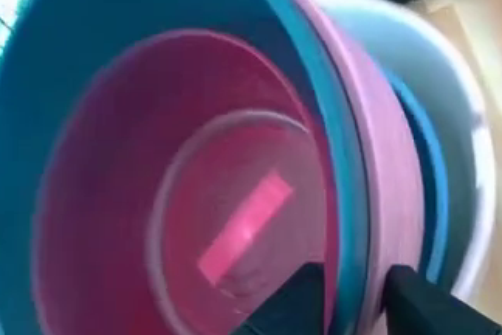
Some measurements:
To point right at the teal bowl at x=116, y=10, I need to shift 7.0 cm to the left and 5.8 cm up.
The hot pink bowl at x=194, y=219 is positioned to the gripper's left.
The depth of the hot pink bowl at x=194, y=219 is 19.4 cm.
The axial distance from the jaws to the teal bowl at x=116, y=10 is 7.3 cm.
